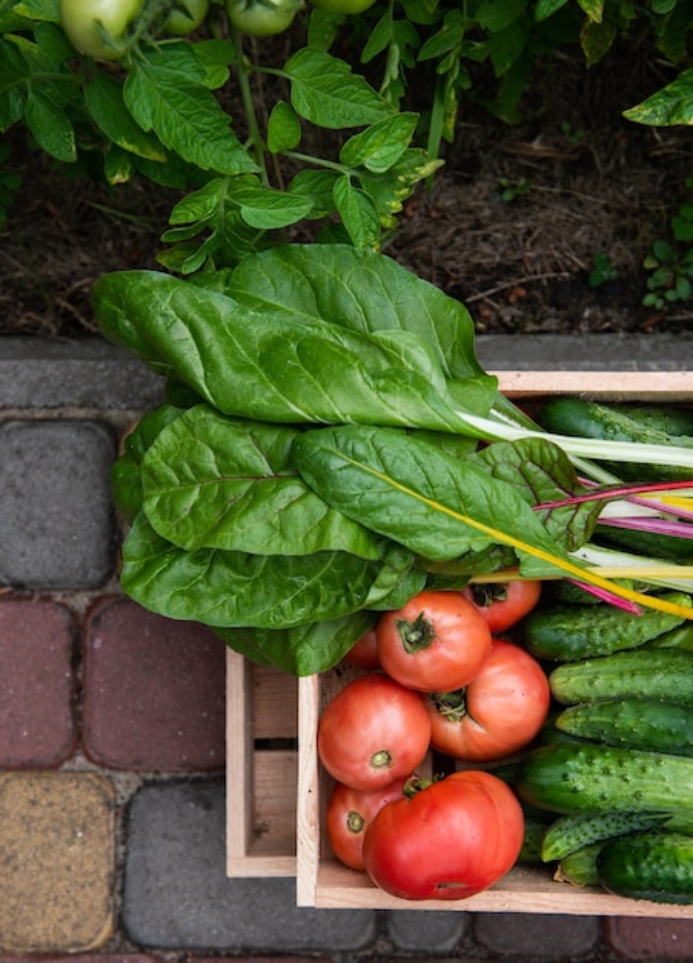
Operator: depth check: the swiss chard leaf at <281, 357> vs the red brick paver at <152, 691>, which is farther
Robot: The red brick paver
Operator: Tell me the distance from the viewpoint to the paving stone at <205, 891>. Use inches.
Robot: 42.0 inches
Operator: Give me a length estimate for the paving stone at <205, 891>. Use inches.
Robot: 7.0 inches
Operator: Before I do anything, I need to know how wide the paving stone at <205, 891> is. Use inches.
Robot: 4.5 inches
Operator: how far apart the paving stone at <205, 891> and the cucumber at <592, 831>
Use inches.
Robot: 12.3 inches
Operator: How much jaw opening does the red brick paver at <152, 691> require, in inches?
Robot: 4.2 inches
